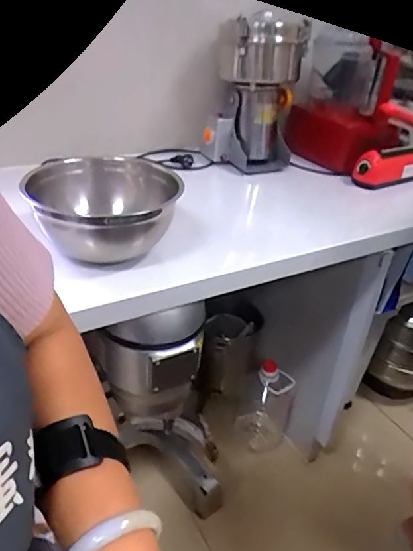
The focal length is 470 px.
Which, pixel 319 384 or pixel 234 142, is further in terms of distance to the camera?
pixel 319 384

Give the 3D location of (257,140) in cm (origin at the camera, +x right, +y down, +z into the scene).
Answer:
(14.9, -39.6, 138.6)

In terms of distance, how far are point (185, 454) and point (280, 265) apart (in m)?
0.94

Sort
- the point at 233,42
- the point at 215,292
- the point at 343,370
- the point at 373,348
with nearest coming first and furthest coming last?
the point at 215,292
the point at 233,42
the point at 343,370
the point at 373,348

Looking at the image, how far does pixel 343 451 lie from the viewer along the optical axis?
1.59 meters

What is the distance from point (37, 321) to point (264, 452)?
1.44m

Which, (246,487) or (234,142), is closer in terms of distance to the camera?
(234,142)

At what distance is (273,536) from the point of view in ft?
4.64

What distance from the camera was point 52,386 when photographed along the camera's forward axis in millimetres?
346

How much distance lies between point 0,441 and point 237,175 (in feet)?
3.90

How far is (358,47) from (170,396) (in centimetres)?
128.7

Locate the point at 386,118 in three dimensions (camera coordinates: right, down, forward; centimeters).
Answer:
(53.9, -47.0, 141.9)

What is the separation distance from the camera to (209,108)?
133.9cm

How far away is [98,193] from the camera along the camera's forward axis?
85.5cm

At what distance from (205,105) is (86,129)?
15.28 inches

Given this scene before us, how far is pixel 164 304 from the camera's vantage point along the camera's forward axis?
78.2 centimetres

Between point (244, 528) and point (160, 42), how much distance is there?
143.9 cm

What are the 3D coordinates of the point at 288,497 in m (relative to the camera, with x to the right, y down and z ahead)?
(0.262, 0.707, 1.523)

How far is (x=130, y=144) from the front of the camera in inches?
55.32

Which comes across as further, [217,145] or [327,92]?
[327,92]

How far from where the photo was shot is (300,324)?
4.969 feet

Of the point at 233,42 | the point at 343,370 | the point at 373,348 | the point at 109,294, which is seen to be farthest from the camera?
the point at 373,348

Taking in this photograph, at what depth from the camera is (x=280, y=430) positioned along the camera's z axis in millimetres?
1655
